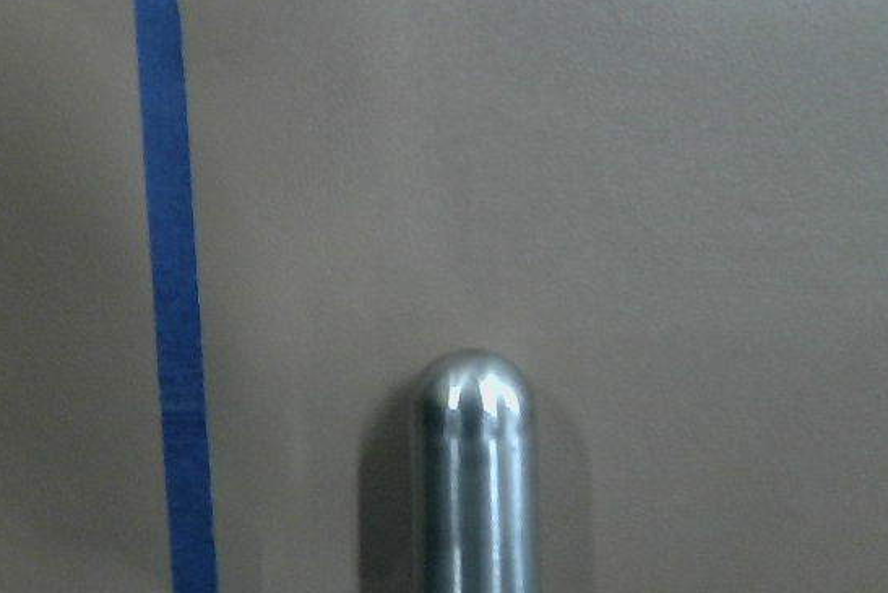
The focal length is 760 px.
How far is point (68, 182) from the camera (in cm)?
15.7
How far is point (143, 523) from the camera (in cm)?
16.0
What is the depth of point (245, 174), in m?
0.156
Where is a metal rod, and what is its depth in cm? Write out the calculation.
Position in the image: (474, 406)
Edges: (418, 485), (535, 483)
Size in pixels = sqrt((535 - 418)**2 + (485 - 483)**2) = 117 px
True size ~ 2.2 cm
Depth = focal length * true size / size in pixels = 760 * 2.2 / 117 = 14.3 cm
